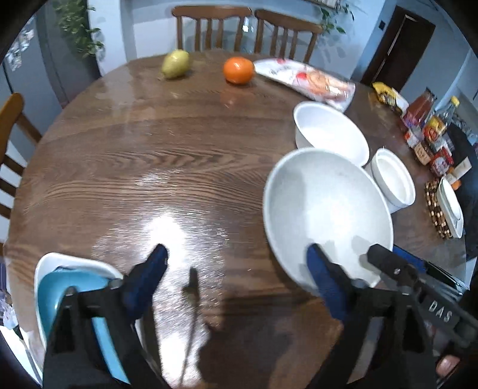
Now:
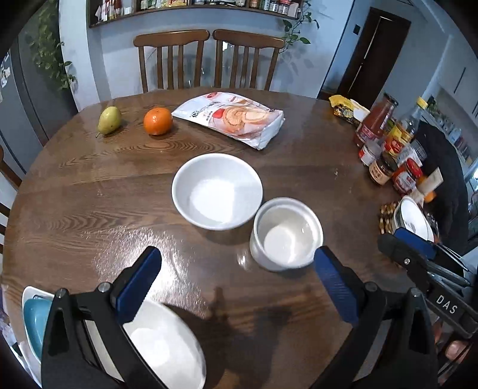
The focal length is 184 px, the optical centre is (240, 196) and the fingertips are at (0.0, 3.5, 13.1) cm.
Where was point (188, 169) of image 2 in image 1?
[299, 112]
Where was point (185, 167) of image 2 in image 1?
[299, 111]
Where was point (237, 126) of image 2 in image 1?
[323, 89]
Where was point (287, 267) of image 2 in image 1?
[403, 205]
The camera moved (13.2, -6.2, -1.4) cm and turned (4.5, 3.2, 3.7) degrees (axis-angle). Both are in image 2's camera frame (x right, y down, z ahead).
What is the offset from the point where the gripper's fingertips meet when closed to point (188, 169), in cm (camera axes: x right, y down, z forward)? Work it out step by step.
Same point in image 1: (299, 112)
Lens distortion: too large to triangulate
Depth: about 24.3 cm
Right of the camera: about -7.1 cm
Down from the camera: about -3.6 cm
Offset = (right, down, depth) - fingertips = (-7.1, -3.6, 24.3) - (0.0, 3.5, 13.1) = (-7.1, -7.1, 11.2) cm
Would the fingertips close on that exact spot? no
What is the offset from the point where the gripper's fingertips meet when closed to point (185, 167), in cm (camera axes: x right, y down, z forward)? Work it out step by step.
Same point in image 1: (299, 111)
Lens distortion: too large to triangulate
Depth: about 23.8 cm
Right of the camera: about -7.3 cm
Down from the camera: about -3.8 cm
Offset = (right, down, depth) - fingertips = (-7.3, -3.8, 23.8) - (0.0, 3.5, 13.1) = (-7.3, -7.3, 10.7) cm
Would the fingertips close on that exact spot? no
